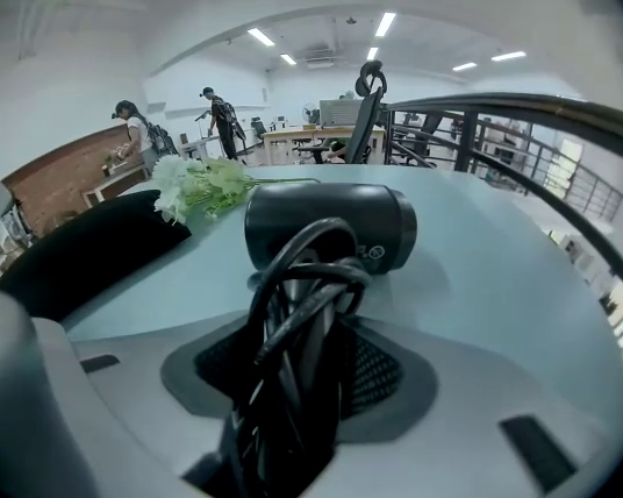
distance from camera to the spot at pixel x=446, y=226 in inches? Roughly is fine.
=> 8 inches.
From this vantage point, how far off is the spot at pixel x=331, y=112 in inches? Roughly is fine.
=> 54 inches.
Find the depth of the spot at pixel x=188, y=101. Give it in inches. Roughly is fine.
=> 88 inches.
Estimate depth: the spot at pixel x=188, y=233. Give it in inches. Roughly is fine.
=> 8 inches.
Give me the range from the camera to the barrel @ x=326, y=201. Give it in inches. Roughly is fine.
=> 4 inches.
